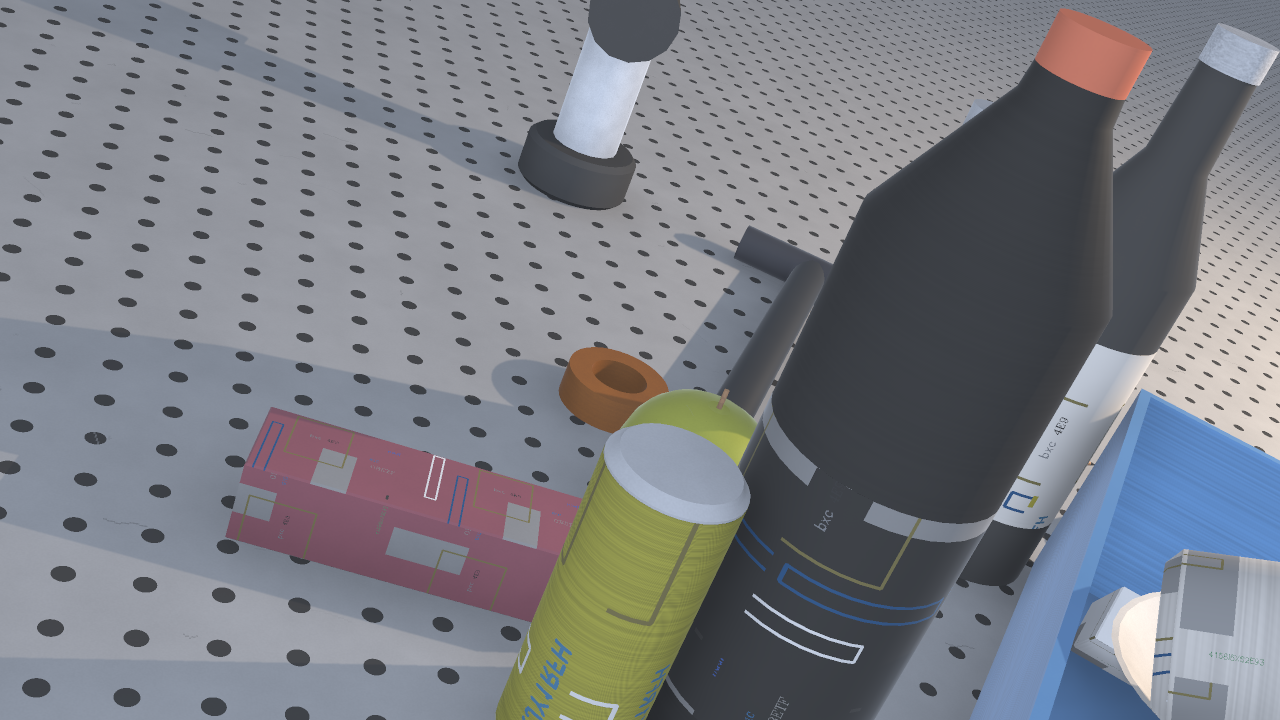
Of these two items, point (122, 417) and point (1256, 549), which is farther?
point (1256, 549)

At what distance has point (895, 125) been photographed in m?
1.492

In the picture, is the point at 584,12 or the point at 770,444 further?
the point at 584,12

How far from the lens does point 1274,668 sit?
0.480 metres

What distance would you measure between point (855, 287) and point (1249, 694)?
209 mm

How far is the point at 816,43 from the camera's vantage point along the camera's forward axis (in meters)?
1.697

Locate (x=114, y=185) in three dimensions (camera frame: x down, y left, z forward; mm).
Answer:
(-98, 296, 771)

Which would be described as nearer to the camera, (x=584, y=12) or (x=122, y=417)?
(x=122, y=417)

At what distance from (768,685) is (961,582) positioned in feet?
0.904

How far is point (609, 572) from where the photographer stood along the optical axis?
458 mm

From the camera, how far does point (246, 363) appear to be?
667mm

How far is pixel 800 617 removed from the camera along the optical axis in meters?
0.468

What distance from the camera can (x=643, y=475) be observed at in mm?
449

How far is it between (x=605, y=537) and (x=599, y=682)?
57mm

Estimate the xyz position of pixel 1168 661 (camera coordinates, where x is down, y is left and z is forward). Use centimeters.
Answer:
(10.9, -19.1, 49.4)

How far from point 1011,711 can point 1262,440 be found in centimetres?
67.7

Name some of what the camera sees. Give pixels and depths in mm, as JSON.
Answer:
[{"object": "box", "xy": [400, 515], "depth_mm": 550}]

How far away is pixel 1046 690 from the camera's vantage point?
0.450 meters
